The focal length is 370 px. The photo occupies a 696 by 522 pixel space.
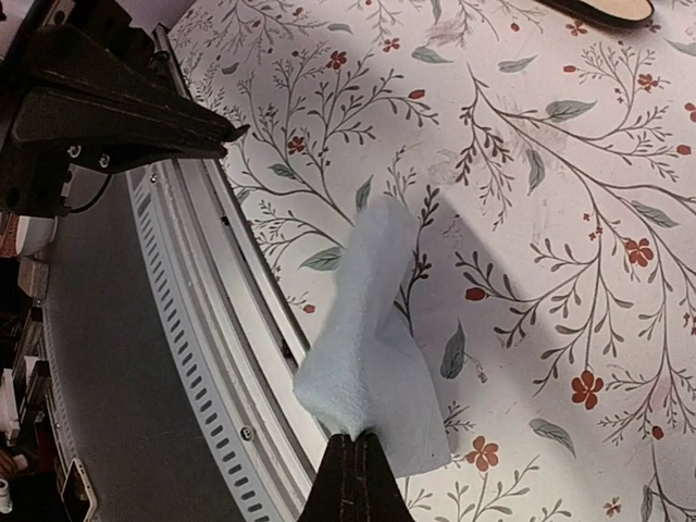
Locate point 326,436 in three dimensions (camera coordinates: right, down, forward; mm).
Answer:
(-14, 111, 213)

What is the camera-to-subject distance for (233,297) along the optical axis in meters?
0.27

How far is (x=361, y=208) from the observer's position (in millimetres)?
229

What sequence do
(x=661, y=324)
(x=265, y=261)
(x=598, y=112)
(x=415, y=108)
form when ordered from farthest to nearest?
(x=265, y=261)
(x=415, y=108)
(x=598, y=112)
(x=661, y=324)

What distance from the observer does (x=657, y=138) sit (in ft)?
0.48

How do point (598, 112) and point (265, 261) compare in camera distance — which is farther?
point (265, 261)

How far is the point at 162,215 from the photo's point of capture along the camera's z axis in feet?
1.10

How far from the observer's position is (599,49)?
16.7cm

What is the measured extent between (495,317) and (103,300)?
1.384 ft

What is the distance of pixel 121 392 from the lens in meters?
0.33

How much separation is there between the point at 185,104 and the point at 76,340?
0.48m

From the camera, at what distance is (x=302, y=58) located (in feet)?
0.93

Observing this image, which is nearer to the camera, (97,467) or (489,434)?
(489,434)

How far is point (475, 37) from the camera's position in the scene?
0.687ft

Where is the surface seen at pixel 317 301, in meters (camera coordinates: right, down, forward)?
(-0.021, 0.027, 0.233)

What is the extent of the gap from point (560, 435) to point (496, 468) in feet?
0.12

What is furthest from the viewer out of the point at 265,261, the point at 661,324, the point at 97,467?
the point at 97,467

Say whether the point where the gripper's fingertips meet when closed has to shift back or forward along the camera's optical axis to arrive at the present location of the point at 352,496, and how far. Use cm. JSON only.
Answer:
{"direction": "back", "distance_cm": 2.9}

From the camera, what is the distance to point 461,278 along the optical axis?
192 mm

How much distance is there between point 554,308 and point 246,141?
10.23 inches

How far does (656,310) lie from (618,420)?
5.7cm

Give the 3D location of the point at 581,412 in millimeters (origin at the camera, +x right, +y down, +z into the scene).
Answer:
(115, 76, 149)

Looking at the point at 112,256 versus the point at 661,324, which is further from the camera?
the point at 112,256

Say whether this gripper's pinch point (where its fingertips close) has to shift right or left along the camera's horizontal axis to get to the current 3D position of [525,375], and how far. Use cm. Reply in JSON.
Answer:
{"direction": "right", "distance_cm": 8.7}

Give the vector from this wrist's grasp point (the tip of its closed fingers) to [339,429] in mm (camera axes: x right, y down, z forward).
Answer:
(-4, -5, 2)

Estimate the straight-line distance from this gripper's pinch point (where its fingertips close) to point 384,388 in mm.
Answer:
19

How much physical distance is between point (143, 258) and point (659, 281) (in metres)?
0.42
